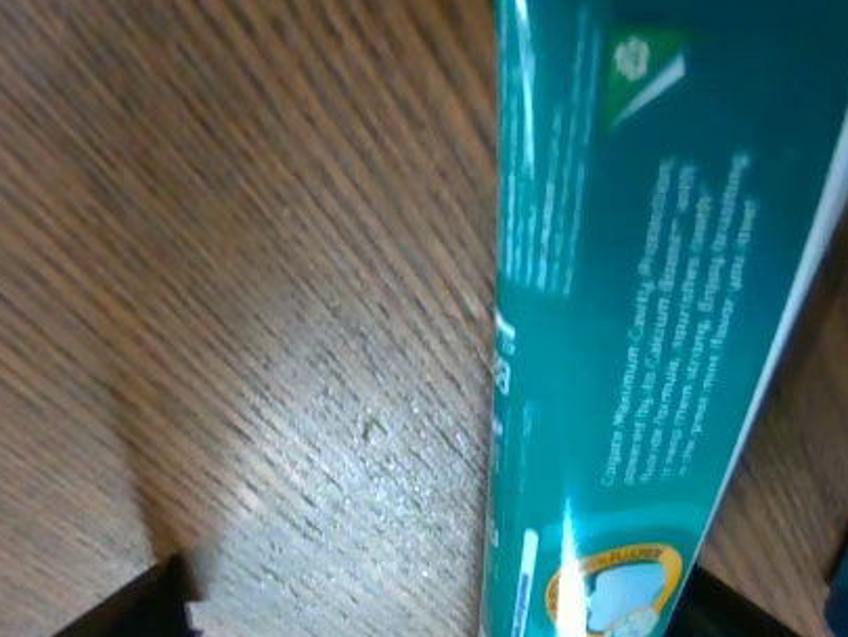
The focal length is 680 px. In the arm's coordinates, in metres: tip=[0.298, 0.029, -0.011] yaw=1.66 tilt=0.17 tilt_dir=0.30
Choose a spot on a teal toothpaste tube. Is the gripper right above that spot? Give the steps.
Teal toothpaste tube: at (698, 89)
Spot straight below the gripper: (420, 573)
Error right in the picture ≈ 0.018 m
Error up in the picture ≈ 0.071 m
Picture right, in the arm's axes = (cos(yaw), sin(yaw)) = (cos(1.66), sin(1.66)) = (-0.089, 0.996)
Picture up, in the arm's axes = (-sin(yaw), cos(yaw)) = (-0.996, -0.089)
Move = error right · picture right + error up · picture up = 0.018 · (-0.089, 0.996) + 0.071 · (-0.996, -0.089) = (-0.072, 0.012) m
Goal = tip + move = (0.298, 0.029) + (-0.072, 0.012) = (0.226, 0.041) m
Distance to move = √((-0.072)² + 0.012²) = 0.073 m
Lined up (within 0.02 m)? 0.073 ≥ 0.02, so no
